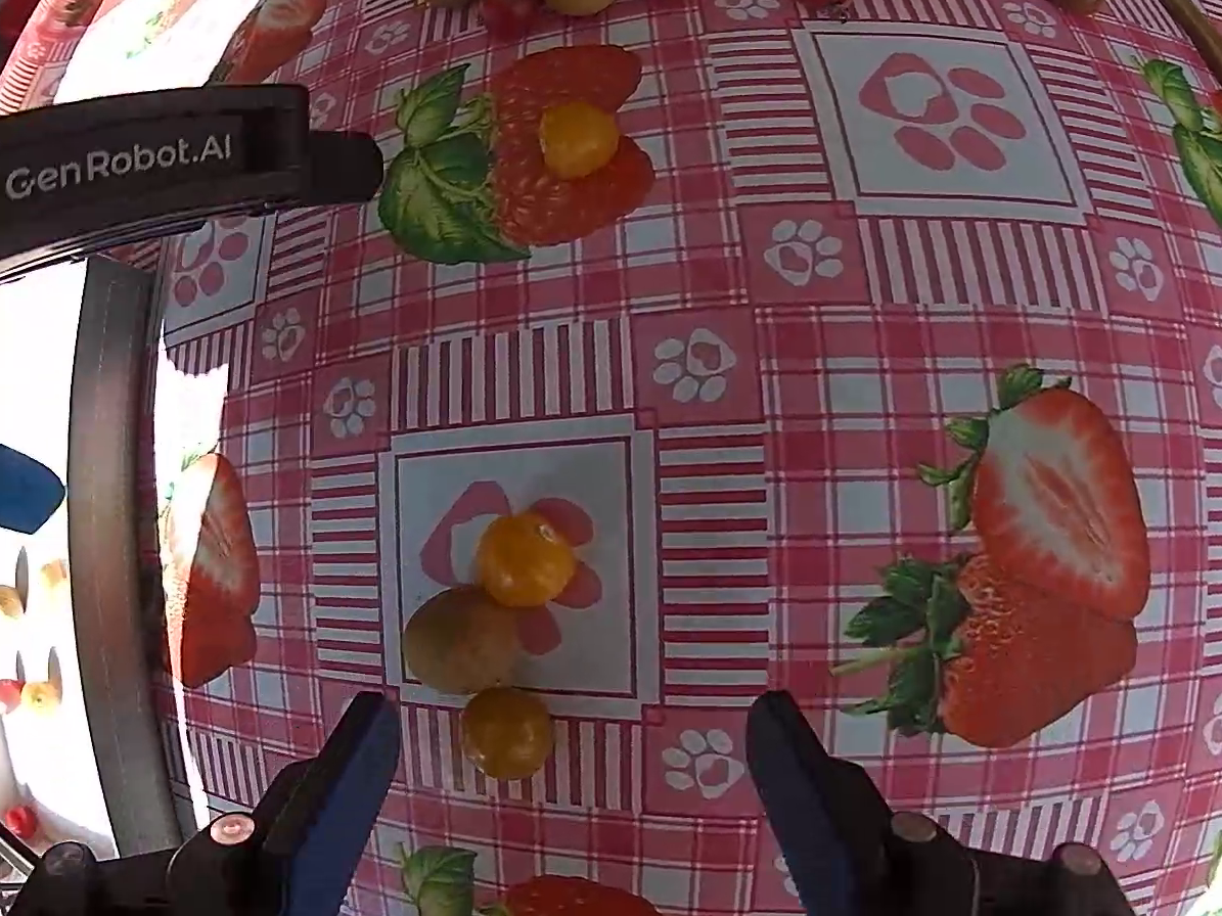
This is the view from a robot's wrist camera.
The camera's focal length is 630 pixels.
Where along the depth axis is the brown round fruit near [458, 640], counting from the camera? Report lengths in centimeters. 13.8 centimeters
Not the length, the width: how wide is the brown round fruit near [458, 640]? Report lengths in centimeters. 2.7 centimeters
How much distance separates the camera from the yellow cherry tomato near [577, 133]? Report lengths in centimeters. 13.3 centimeters
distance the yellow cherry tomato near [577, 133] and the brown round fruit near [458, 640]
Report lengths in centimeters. 12.7 centimeters
